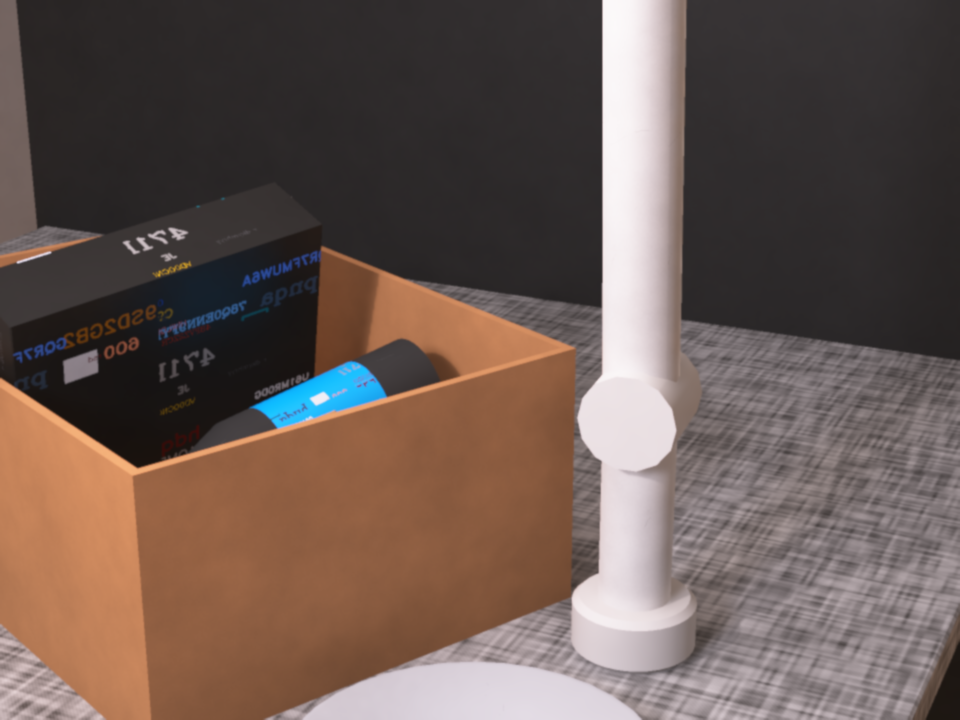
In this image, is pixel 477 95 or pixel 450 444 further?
pixel 477 95

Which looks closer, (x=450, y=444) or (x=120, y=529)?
(x=120, y=529)

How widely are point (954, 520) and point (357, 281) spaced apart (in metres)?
0.45

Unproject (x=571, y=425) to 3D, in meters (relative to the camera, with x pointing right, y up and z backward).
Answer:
(0.056, -0.040, -1.073)

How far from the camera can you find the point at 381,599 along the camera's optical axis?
1.01m

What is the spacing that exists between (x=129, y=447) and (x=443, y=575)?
8.93 inches

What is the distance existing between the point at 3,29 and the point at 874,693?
116.13 inches

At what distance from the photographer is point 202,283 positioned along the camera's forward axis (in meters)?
1.07

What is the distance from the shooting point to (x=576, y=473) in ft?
4.26

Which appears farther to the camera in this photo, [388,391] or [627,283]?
[388,391]

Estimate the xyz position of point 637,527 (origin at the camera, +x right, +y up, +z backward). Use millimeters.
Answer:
(91, -97, -1007)

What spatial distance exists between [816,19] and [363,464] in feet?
2.32

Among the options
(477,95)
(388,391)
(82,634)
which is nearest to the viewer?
(82,634)

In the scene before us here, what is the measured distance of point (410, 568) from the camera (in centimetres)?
102.1

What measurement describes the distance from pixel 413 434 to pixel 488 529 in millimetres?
95

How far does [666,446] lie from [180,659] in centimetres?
29.0

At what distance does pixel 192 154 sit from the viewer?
5.922 feet

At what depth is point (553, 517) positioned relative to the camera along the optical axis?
1086mm

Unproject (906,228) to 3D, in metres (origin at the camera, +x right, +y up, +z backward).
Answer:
(0.369, 0.114, -1.505)

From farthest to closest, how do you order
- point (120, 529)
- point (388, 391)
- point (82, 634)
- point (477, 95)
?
point (477, 95), point (388, 391), point (82, 634), point (120, 529)

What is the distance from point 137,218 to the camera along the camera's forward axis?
186.2cm

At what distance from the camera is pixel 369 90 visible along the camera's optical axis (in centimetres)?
169.0

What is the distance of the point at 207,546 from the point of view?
3.029 feet
